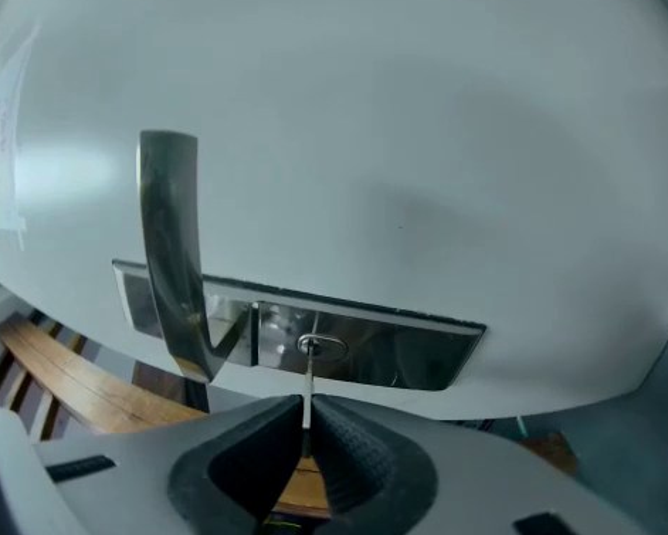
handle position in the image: (172, 254)
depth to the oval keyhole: 0.16 m
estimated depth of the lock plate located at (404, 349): 0.16 m
